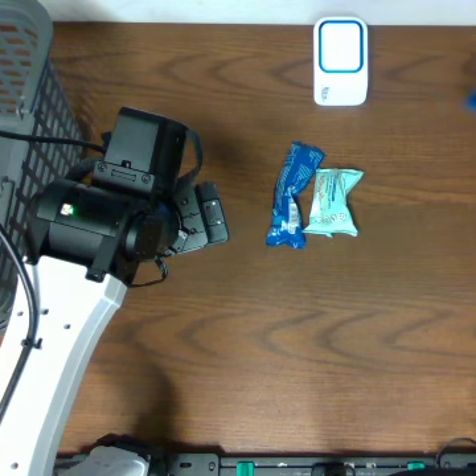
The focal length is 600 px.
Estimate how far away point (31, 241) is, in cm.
42.6
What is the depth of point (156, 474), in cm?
69.3
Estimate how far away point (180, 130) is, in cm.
51.7
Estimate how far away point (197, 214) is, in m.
0.611
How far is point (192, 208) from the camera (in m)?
0.611
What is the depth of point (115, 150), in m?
0.488
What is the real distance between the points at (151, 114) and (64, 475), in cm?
34.7
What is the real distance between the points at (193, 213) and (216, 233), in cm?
3.5
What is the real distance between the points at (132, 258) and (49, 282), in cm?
6.0
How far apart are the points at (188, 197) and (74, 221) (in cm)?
18.9
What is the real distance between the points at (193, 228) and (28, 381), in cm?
24.8
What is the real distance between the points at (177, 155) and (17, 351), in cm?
20.6
